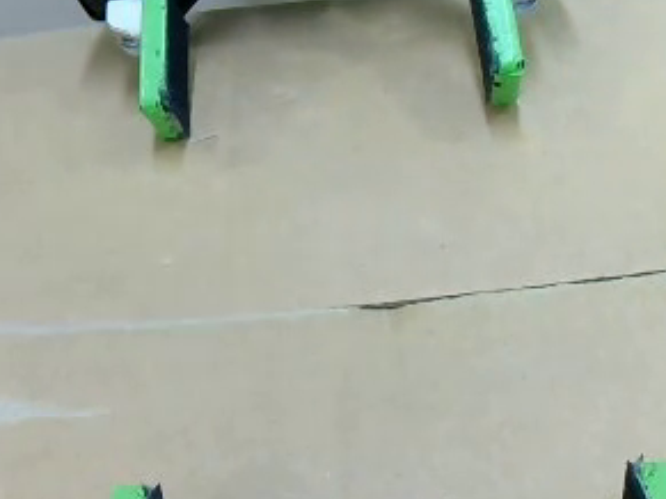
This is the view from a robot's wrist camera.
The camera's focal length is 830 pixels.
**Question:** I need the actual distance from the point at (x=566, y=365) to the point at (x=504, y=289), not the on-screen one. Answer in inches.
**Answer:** 1.0 in

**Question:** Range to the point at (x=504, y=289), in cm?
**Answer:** 18.7 cm

